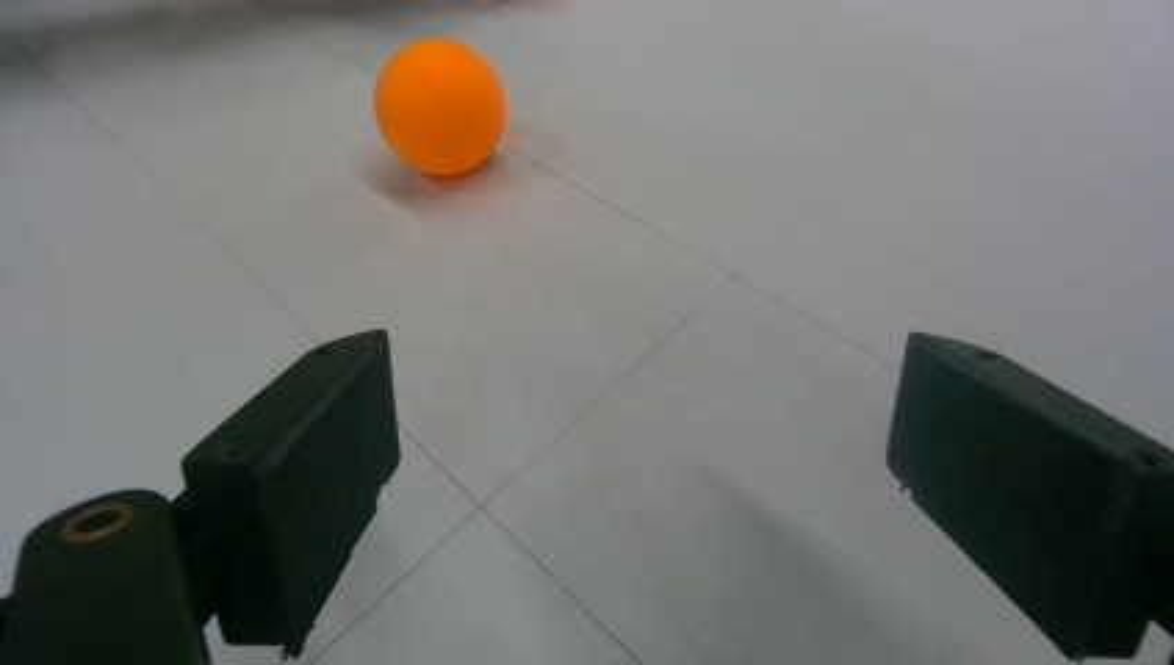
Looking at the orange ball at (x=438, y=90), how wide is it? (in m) around 0.038 metres
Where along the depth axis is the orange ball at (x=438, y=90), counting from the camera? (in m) around 0.172 metres
